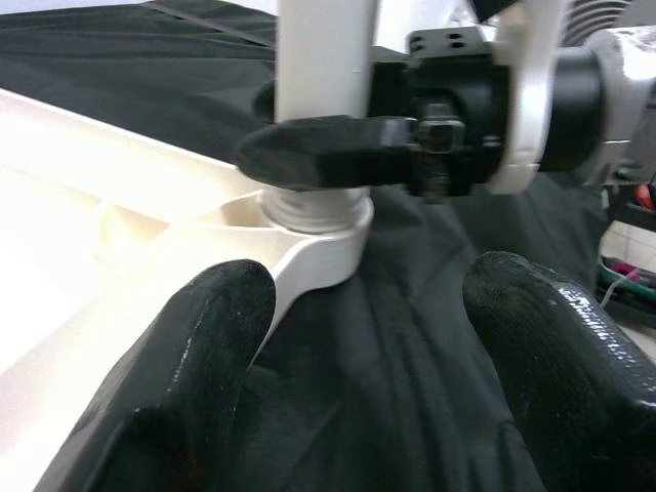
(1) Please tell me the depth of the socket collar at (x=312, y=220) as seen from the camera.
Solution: About 186 mm.
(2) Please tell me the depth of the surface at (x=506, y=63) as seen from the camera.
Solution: About 136 mm.
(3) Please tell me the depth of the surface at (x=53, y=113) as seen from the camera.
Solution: About 232 mm.
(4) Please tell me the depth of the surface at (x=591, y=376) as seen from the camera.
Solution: About 59 mm.
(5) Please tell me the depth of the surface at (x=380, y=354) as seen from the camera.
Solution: About 185 mm.
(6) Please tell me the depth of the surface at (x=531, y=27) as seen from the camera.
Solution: About 125 mm.
